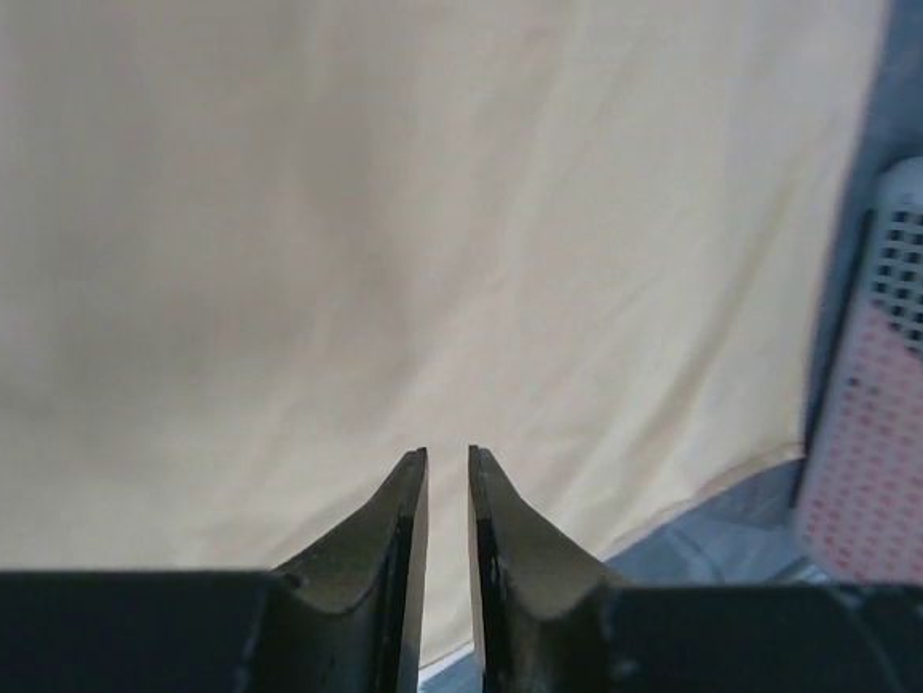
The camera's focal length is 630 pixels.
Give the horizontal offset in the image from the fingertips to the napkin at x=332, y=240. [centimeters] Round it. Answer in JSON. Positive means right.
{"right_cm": -3}
